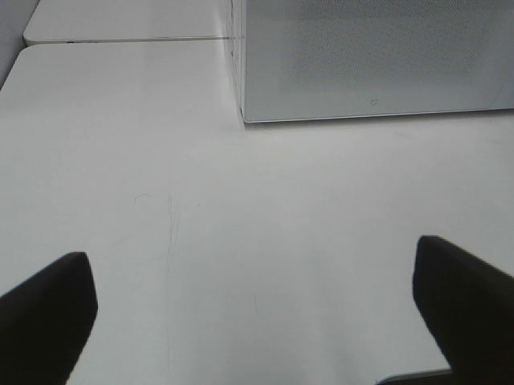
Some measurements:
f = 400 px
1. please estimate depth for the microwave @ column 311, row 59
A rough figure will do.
46 centimetres
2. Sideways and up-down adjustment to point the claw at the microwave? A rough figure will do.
Right 7 centimetres, then up 3 centimetres
